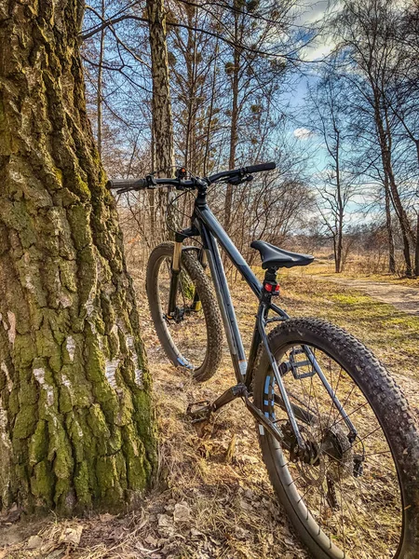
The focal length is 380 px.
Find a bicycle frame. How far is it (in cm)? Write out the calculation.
Position in the image: (231, 325)
Opposite edges: (195, 200), (304, 446)
Size in the image = √((304 − 195)² + (446 − 200)²) = 269 px
Actual size ≈ 92.9 cm
Distance = focal length × actual size ÷ size in the image = 380 × 92.9 ÷ 269 = 131.2 cm
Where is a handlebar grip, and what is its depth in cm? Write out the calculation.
Position in the image: (127, 184)
Opposite edges: (106, 184), (146, 184)
Size in the image = 146 − 106 = 40 px
Actual size ≈ 14.9 cm
Distance = focal length × actual size ÷ size in the image = 380 × 14.9 ÷ 40 = 141.6 cm
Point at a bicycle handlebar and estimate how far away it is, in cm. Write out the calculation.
Position in the image: (184, 182)
Opposite edges: (106, 187), (274, 167)
Size in the image = √((274 − 106)² + (187 − 167)²) = 169 px
Actual size ≈ 64.7 cm
Distance = focal length × actual size ÷ size in the image = 380 × 64.7 ÷ 169 = 145.5 cm
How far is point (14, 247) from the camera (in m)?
0.99
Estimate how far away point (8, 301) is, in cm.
100.0
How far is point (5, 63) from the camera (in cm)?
93.8
